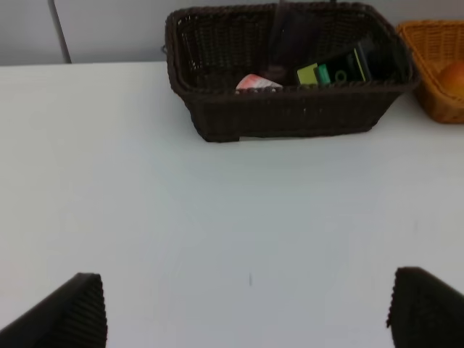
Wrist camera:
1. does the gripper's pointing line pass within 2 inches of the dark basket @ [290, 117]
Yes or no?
no
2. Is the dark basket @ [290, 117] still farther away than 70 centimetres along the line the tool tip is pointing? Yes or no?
no
